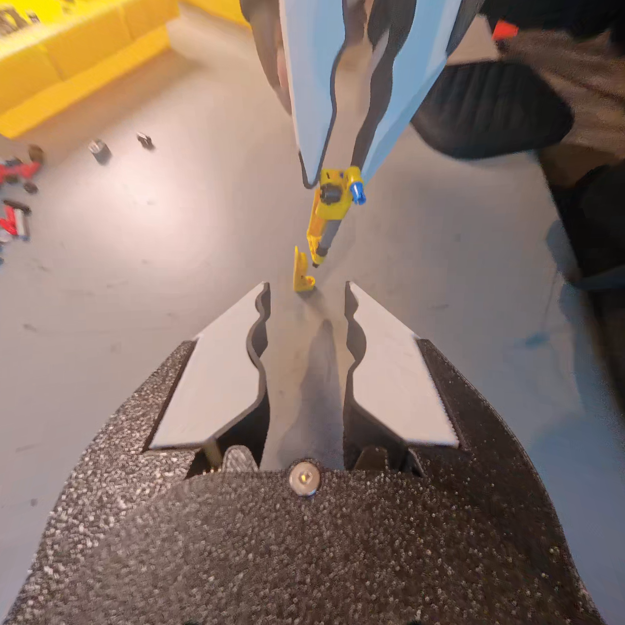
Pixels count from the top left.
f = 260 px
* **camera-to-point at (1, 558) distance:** 5 inches.
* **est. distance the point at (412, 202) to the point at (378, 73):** 5 inches.
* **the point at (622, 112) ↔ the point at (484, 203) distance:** 95 inches.
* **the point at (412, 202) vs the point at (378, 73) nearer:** The point at (378, 73).
